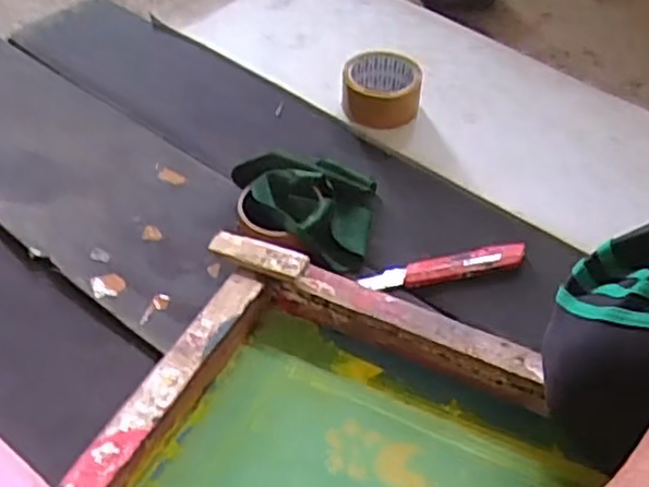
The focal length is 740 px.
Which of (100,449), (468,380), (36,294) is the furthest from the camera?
(36,294)

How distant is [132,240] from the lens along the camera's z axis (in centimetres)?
73.9

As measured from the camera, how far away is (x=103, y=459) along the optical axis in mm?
528

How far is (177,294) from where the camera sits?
27.57 inches

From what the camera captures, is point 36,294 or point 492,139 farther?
point 492,139

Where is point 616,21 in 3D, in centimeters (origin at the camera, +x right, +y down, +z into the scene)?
(42.2, -31.8, 106.1)

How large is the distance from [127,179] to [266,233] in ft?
0.669

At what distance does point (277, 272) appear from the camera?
64.9 cm

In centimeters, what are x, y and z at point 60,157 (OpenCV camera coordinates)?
(-28.4, -9.1, 82.3)

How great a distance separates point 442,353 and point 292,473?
6.22 inches

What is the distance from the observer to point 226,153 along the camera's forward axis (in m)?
0.831

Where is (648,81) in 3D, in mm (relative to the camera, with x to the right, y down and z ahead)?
(445, -221, 1004)

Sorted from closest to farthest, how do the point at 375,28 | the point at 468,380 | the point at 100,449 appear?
1. the point at 100,449
2. the point at 468,380
3. the point at 375,28

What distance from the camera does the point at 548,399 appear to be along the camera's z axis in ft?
1.833

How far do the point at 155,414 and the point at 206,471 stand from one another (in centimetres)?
5.7

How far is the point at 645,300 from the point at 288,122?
502 mm

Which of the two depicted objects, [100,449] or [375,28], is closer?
[100,449]

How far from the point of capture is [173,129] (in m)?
0.855

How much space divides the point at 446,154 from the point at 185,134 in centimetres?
29.8

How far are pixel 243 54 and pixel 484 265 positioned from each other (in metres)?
0.444

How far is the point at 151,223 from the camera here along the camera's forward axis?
753 millimetres

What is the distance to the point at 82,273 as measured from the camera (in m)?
0.705
